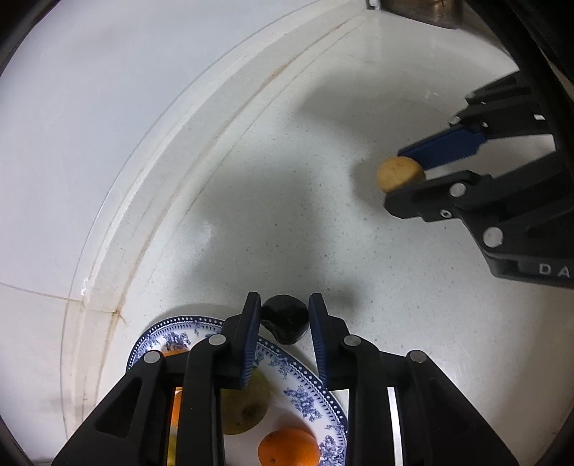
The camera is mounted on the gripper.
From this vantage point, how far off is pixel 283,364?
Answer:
12.1 cm
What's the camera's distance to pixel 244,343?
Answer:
8.1 cm
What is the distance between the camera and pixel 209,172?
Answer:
19.7 cm
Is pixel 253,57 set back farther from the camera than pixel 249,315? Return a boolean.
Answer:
true
